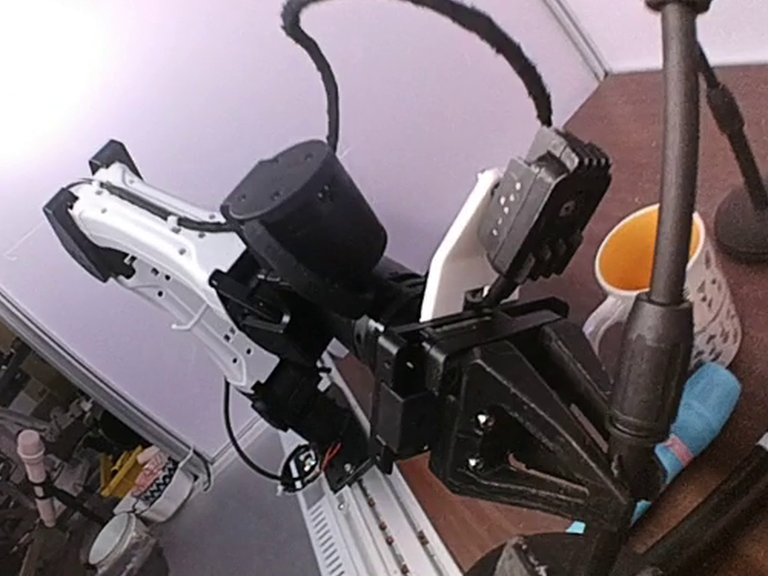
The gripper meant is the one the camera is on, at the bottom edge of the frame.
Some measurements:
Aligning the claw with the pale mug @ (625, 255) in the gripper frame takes 0.228 metres right and 0.030 metres down.
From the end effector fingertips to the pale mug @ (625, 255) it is 0.354 metres.
